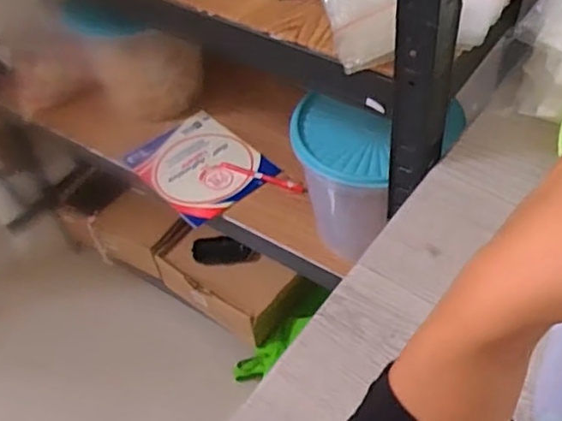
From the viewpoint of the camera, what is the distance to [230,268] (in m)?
1.18

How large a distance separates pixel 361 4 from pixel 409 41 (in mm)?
109

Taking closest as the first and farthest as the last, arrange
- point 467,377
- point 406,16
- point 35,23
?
point 467,377 → point 406,16 → point 35,23

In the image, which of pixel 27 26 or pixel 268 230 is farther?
pixel 27 26

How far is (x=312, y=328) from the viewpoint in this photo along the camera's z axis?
487 millimetres

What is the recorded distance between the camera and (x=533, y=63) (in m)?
0.61

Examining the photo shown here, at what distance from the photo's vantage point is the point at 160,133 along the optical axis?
3.417 feet

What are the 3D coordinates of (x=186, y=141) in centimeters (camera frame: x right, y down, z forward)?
(-15.5, -11.3, 102.4)

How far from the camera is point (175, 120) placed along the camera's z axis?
1057 millimetres

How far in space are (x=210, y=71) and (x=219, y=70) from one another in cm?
1.7

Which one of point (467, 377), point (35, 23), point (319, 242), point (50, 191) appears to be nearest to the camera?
point (467, 377)

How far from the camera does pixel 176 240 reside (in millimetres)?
1202

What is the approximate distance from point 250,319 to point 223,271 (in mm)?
122

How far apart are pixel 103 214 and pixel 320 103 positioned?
2.164 ft

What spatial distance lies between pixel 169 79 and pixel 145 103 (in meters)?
0.05

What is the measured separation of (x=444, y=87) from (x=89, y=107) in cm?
74.1

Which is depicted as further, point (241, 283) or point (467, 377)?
point (241, 283)

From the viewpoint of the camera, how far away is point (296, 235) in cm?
88.9

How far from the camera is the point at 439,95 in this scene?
0.54 m

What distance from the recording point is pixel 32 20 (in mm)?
1052

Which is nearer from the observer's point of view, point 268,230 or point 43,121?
point 268,230

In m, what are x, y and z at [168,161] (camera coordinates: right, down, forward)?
(-0.178, -0.078, 0.993)

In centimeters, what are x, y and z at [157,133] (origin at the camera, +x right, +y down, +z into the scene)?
(-20.5, -12.7, 104.0)
